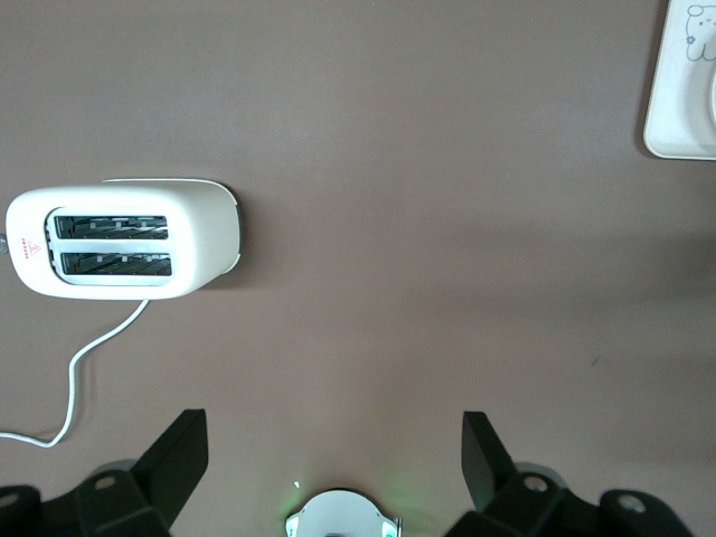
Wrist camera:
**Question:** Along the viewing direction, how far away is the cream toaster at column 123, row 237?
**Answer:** 0.517 m

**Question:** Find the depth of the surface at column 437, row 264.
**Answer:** 0.628 m

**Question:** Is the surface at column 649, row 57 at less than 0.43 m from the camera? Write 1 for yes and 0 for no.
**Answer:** 0

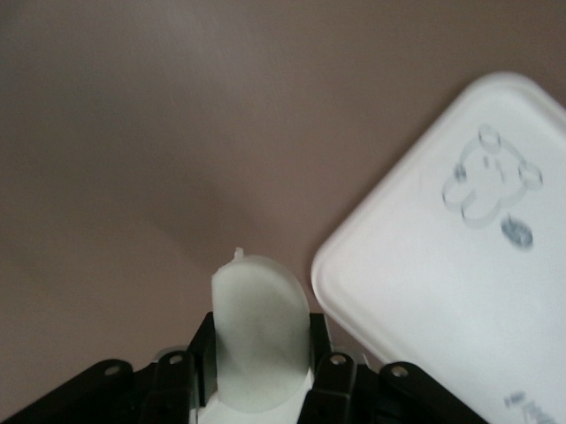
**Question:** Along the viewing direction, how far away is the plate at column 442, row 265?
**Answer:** 0.259 m

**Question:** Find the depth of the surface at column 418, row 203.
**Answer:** 0.257 m

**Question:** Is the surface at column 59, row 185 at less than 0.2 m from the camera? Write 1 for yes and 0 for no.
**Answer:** 0

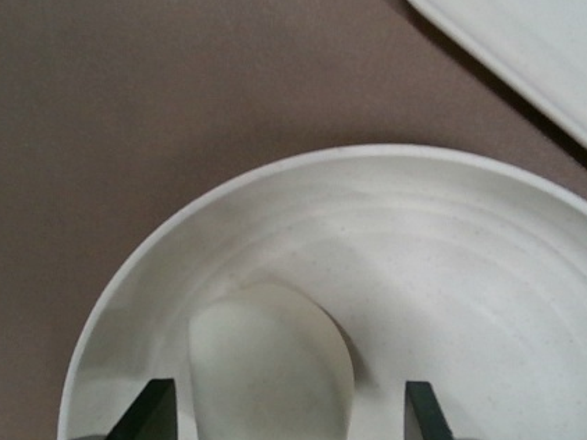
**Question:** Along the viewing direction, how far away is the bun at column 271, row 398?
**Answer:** 0.133 m

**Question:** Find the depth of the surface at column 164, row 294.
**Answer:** 0.166 m

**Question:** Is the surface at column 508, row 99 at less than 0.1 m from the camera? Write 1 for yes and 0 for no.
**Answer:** 0

